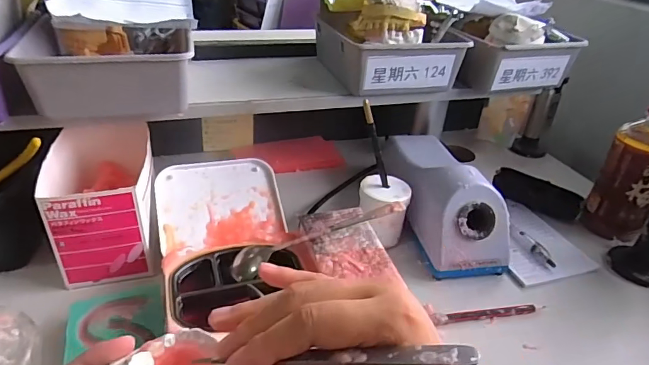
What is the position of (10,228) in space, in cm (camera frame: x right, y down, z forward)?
(-29.8, 4.4, 41.2)

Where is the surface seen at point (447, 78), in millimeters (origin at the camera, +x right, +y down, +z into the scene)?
(153, -130, 540)

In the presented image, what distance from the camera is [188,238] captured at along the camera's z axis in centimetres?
43.4

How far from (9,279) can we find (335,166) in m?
0.410

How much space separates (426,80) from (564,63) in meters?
0.198

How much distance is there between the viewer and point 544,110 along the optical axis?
72.0 centimetres

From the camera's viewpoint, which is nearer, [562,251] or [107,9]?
[107,9]

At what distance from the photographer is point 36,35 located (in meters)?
0.453

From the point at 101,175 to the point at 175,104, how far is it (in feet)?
0.472

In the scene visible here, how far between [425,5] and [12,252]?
0.534 metres

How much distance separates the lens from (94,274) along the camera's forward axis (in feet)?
1.368

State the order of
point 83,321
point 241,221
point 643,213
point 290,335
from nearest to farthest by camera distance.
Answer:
point 290,335, point 83,321, point 241,221, point 643,213

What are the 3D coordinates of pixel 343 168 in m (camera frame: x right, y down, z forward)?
(0.028, -0.021, 0.638)

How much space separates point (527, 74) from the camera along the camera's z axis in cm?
56.2

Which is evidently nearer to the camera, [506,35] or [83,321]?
[83,321]

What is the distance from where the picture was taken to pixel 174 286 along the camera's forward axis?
0.360 m

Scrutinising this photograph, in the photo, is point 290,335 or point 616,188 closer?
point 290,335

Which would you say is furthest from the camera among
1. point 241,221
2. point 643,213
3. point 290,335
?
point 643,213

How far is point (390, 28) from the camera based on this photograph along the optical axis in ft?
1.648

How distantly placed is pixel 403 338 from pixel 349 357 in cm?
2.4

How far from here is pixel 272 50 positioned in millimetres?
626

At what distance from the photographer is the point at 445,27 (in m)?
0.534

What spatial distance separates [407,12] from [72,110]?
369mm
